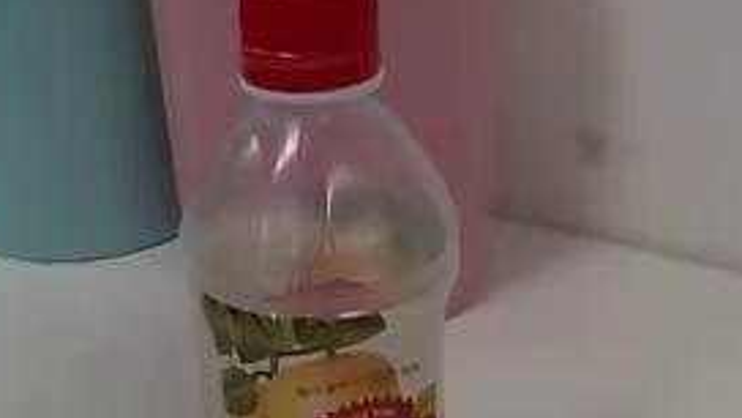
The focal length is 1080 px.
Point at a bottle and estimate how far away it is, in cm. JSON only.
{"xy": [323, 266], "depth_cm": 24.0}
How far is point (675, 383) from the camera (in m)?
0.45
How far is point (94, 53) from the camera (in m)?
0.50
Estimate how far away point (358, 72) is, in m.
0.23
